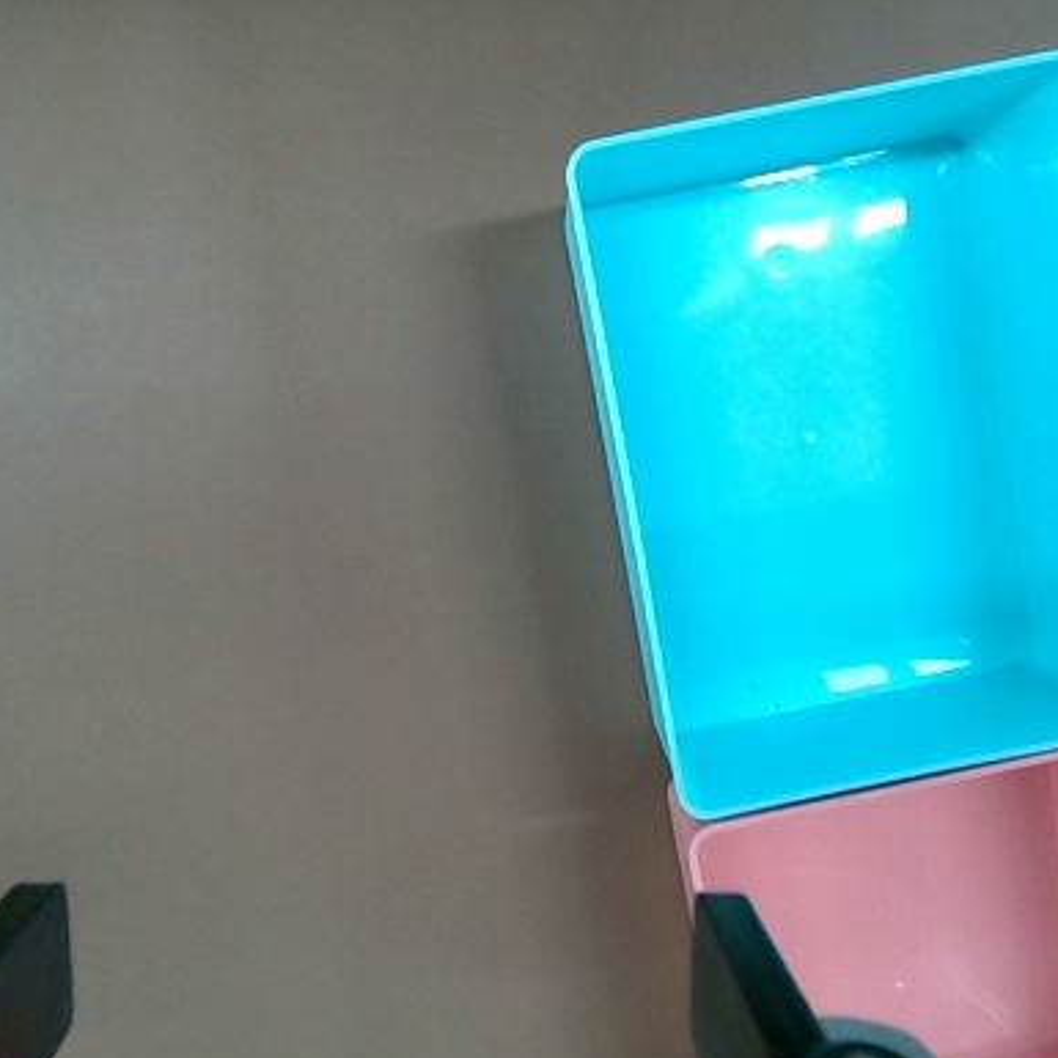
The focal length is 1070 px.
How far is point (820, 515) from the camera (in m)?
0.593
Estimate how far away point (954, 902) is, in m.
0.615
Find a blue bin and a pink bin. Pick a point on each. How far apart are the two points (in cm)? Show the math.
Blue bin: at (853, 325), depth: about 58.2 cm
Pink bin: at (998, 910), depth: about 61.6 cm
Offset in the image plane: about 34.9 cm
Depth offset = 61.6 - 58.2 = 3.4 cm
Total distance = sqrt(offset in the image plane^2 + depth offset^2) = sqrt(34.9^2 + 3.4^2) = 35.1 cm
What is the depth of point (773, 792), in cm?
51.0
